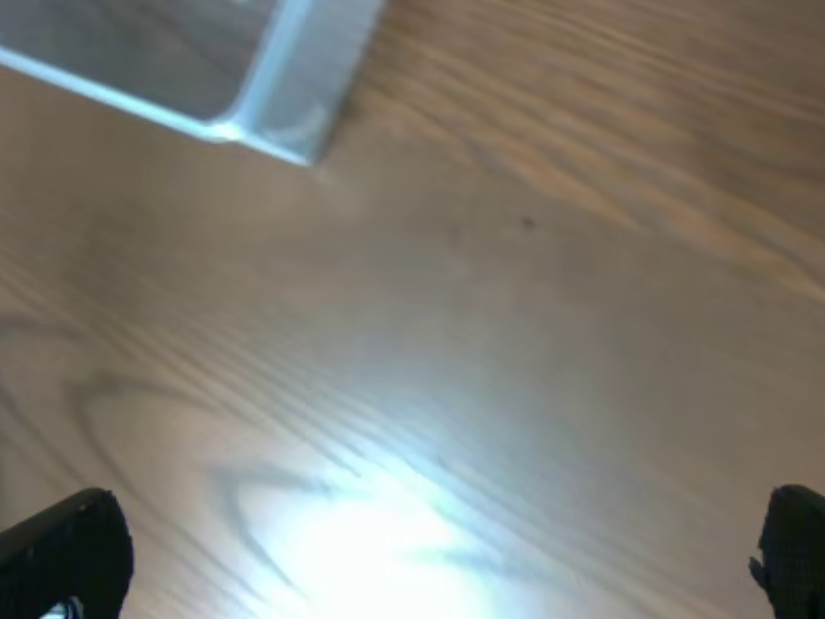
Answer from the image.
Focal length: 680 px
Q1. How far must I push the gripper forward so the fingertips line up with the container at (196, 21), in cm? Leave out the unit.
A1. 36.2

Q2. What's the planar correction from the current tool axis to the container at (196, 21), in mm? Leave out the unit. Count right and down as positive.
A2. (-144, -54)

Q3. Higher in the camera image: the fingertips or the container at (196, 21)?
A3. the container at (196, 21)

